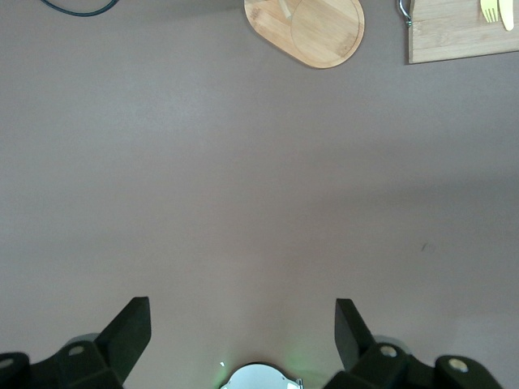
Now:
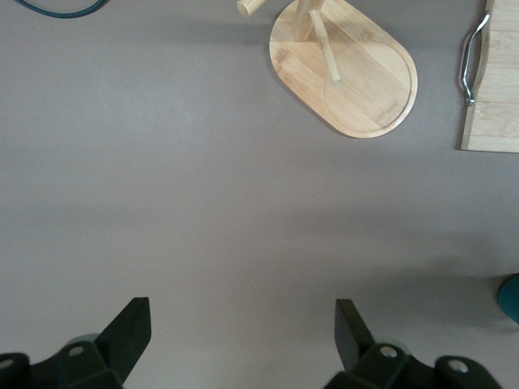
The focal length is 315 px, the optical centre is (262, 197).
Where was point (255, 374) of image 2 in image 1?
[275, 274]
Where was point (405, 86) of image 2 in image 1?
[354, 20]
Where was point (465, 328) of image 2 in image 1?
[439, 212]
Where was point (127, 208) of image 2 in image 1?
[158, 154]
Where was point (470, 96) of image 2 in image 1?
[409, 19]
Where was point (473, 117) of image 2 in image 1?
[413, 34]
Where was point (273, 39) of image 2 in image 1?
[246, 2]
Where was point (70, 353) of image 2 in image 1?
on the gripper
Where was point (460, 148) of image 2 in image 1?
[408, 63]
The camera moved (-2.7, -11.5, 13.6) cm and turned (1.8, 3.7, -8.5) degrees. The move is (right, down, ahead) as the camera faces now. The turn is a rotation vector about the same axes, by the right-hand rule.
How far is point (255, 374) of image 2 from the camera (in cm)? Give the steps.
Match in image 1: (275, 274)
Lens distortion: small
Without the rotation = (275, 274) rotated by (-1.8, -3.7, 8.5) degrees = (242, 284)
Parallax in y = 284 - 374 = -90 px
Pixels from centre = 284 - 197 = 87 px
Depth = (focal length * move down - pixels from centre * move ahead) / parallax = (315 * (-11.5) - 87 * 13.6) / (-90) = (-3622.5 - 1183.2) / (-90) = -4805.7 / (-90) = 53.4 cm
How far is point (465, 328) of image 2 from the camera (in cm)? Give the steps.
Match in image 1: (439, 212)
Lens distortion: small
Without the rotation = (439, 212) rotated by (-1.8, -3.7, 8.5) degrees = (409, 245)
Parallax in y = 245 - 328 = -83 px
Pixels from centre = 245 - 197 = 48 px
Depth = (focal length * move down - pixels from centre * move ahead) / parallax = (315 * (-11.5) - 48 * 13.6) / (-83) = (-3622.5 - 652.8) / (-83) = -4275.3 / (-83) = 51.5 cm
